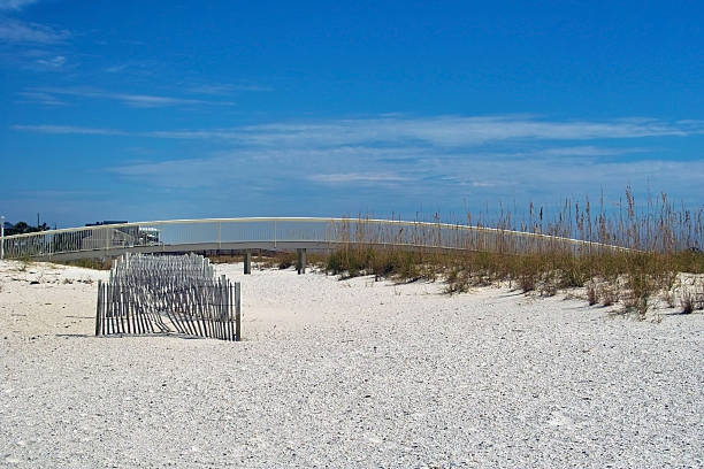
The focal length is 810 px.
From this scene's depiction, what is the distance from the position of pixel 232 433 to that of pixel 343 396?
3.55 feet

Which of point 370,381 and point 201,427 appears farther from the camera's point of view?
point 370,381

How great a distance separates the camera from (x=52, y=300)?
12.1 m

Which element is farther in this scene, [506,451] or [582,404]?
[582,404]

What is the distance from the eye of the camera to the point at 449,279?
13078 mm

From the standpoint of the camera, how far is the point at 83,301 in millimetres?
12250

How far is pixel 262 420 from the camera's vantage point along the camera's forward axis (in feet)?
15.9

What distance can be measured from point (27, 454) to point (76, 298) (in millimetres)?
8868

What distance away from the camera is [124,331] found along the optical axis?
8945 millimetres

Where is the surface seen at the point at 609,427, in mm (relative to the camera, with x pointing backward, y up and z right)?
(-4516, -1080, 1441)

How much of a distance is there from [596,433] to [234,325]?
510cm

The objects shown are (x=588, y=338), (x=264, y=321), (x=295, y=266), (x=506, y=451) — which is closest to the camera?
(x=506, y=451)

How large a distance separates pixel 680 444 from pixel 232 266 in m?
21.2

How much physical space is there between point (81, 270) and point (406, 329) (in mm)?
11009

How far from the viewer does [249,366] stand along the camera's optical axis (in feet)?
22.0

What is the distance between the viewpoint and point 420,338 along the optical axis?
8.02 meters

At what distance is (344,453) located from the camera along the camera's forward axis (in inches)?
163

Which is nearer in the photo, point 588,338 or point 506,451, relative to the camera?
point 506,451

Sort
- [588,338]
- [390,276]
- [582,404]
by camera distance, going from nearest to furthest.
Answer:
[582,404] < [588,338] < [390,276]

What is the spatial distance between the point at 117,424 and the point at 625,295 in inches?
253

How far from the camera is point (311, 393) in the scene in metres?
5.53

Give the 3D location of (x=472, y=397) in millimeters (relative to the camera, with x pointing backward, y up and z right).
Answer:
(-5297, -1070, 791)

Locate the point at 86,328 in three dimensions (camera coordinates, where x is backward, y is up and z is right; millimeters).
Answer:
(-9406, -1095, -3096)
